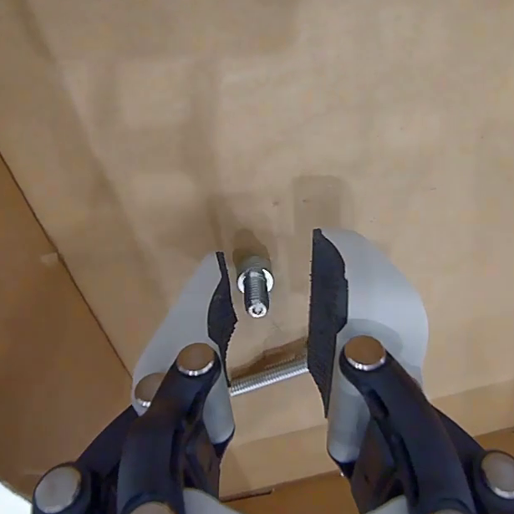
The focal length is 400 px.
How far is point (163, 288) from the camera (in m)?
0.14
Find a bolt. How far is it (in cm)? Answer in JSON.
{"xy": [253, 272], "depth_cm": 13.0}
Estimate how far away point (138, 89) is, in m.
0.11
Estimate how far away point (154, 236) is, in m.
0.13
